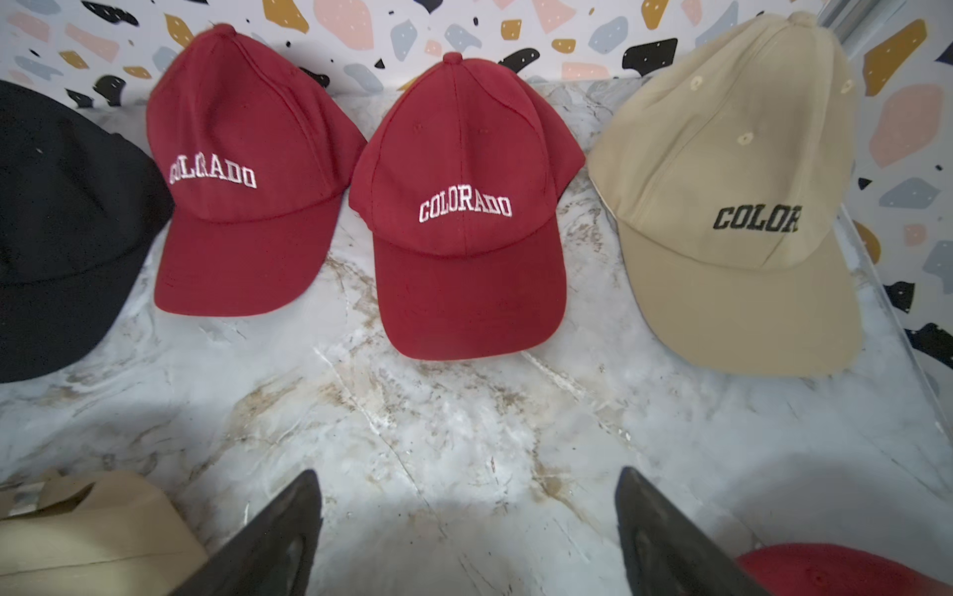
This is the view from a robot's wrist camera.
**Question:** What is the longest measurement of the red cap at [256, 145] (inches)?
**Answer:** 8.7 inches

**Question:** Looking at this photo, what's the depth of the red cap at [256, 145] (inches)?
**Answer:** 11.0 inches

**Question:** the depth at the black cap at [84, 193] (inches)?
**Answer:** 11.2 inches

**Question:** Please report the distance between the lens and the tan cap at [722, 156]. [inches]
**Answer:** 9.7 inches

